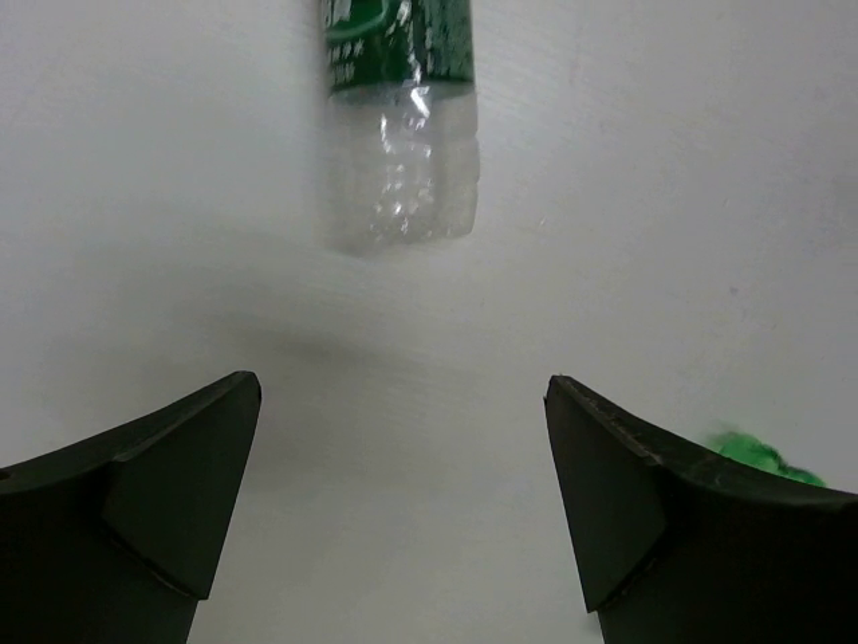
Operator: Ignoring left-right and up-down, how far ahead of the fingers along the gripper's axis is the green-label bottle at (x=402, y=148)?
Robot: About 14.6 centimeters
